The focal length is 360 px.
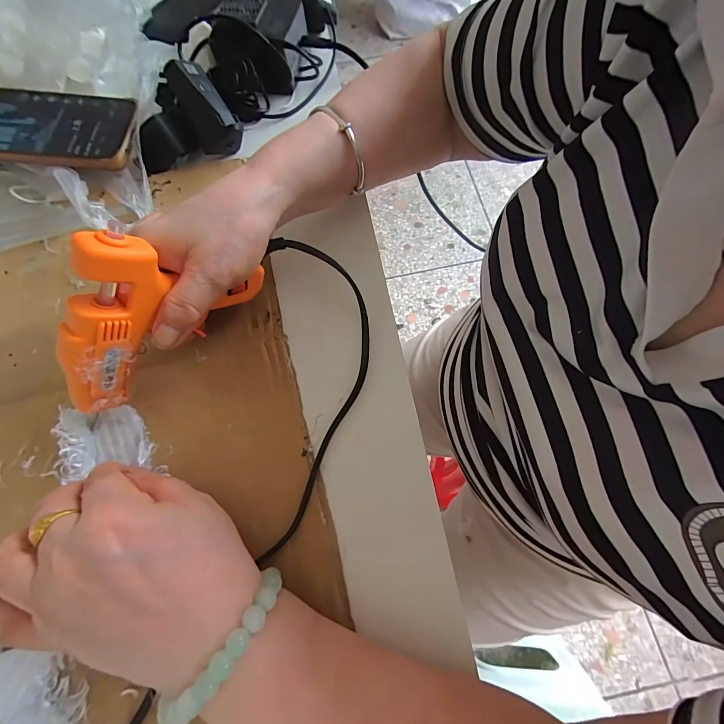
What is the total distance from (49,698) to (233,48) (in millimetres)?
470

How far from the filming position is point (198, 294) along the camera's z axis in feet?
0.683

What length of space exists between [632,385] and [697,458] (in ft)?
0.123

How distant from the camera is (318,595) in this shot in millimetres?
203

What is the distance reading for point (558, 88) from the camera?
8.32 inches

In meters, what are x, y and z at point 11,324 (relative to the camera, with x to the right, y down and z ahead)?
(-0.269, -0.029, 0.279)

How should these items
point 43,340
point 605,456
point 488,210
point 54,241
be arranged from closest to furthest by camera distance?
1. point 605,456
2. point 43,340
3. point 54,241
4. point 488,210

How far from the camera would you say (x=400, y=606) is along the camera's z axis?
217 mm

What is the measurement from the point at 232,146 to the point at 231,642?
369 mm

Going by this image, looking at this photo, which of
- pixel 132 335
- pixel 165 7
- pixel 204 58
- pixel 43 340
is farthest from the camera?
pixel 165 7

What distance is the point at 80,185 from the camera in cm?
29.3

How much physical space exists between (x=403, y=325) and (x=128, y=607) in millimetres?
1034

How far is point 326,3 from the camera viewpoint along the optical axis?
37.0 cm

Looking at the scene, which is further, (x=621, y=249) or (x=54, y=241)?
(x=54, y=241)

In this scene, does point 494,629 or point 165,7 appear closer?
point 494,629

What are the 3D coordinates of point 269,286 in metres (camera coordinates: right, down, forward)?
(-0.072, -0.059, 0.281)

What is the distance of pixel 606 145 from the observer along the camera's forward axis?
0.582 feet

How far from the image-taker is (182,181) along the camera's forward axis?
1.076 feet

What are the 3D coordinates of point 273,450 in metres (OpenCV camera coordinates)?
(-0.057, 0.057, 0.234)

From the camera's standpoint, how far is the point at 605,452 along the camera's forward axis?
179mm

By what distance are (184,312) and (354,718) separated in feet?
0.684

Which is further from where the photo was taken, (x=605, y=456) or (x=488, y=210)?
(x=488, y=210)

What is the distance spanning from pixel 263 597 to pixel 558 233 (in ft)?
0.793
